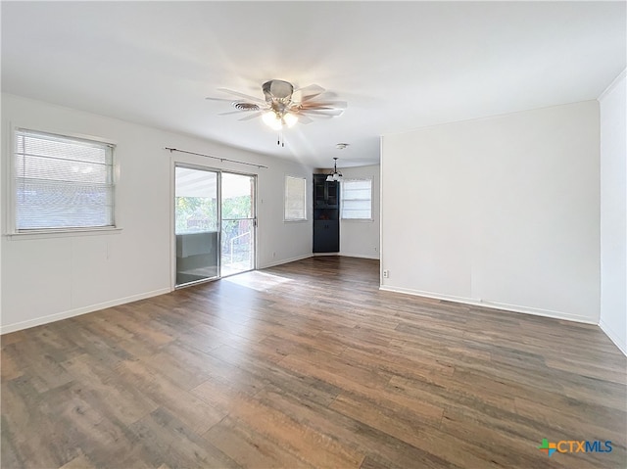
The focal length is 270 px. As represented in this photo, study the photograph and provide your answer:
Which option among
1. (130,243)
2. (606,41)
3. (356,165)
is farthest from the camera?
(356,165)

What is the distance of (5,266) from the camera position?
9.52ft

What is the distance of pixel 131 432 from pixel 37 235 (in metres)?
2.82

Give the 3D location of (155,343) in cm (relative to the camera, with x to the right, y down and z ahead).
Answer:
(-156, 107, 269)

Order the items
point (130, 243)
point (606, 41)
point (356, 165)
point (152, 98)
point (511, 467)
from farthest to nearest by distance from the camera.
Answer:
1. point (356, 165)
2. point (130, 243)
3. point (152, 98)
4. point (606, 41)
5. point (511, 467)

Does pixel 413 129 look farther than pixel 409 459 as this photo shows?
Yes

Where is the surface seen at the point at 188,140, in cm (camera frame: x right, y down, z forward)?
(-211, -159, 461)

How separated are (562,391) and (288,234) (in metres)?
5.82

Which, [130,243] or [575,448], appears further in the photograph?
[130,243]

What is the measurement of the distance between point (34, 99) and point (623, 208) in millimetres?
6178

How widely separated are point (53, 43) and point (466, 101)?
3.84 meters

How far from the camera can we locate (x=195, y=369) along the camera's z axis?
2.24 m

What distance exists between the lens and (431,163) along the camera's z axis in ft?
13.3

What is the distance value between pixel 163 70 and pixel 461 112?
133 inches

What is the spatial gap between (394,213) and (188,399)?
3.64m

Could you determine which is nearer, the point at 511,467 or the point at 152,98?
the point at 511,467

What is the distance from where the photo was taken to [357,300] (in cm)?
405

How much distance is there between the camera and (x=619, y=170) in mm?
2631

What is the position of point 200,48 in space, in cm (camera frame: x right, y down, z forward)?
(-86, -142, 208)

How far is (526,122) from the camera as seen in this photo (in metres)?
3.39

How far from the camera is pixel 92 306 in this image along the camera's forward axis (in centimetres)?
356

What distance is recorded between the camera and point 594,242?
3105 mm

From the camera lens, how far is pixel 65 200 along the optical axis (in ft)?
10.9
